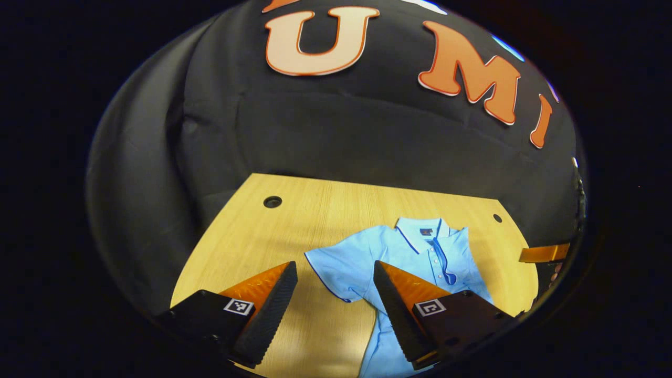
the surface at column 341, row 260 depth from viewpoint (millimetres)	321
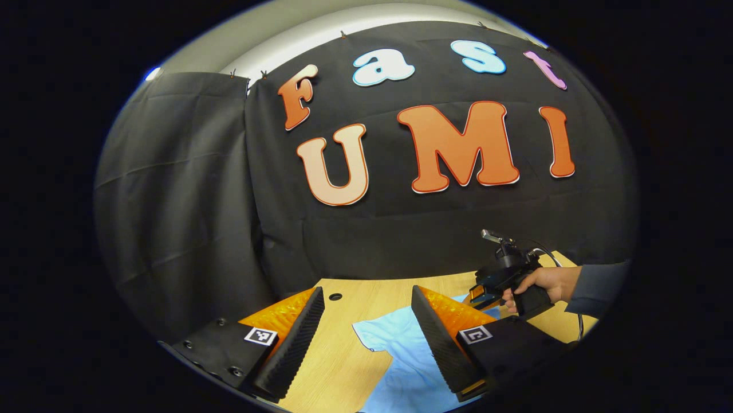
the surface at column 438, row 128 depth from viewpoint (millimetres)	490
